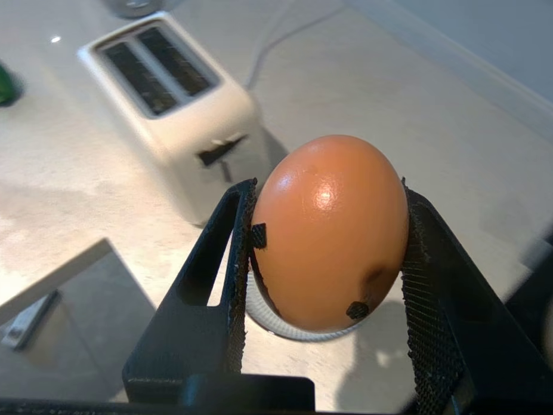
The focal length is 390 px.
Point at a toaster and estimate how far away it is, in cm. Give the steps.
Pixel: (187, 108)
Endpoints: (136, 139), (231, 77)
Apparent span = sqrt((231 - 136)^2 + (139 - 77)^2) = 113 px
Actual span ≈ 11.8 cm
Distance from the camera = focal length * actual span / apparent span = 390 * 11.8 / 113 = 40.7 cm
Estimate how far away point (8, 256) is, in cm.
48.9
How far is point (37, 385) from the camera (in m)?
1.190
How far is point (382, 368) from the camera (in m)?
0.425
